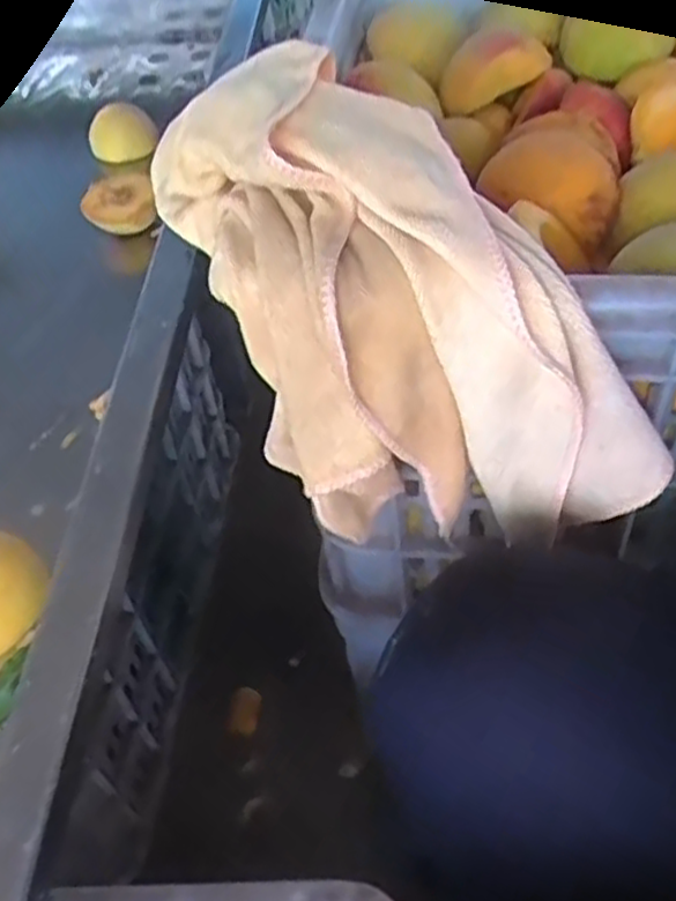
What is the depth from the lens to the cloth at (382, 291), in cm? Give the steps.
Opposite edges: (257, 52), (543, 540)
True size across the view ≈ 24.7 cm
Size in pixels = √((543 − 257)² + (540 − 52)²) = 566 px
Focal length ≈ 850 px
Distance = focal length × true size ÷ size in pixels = 850 × 24.7 ÷ 566 = 37.1 cm
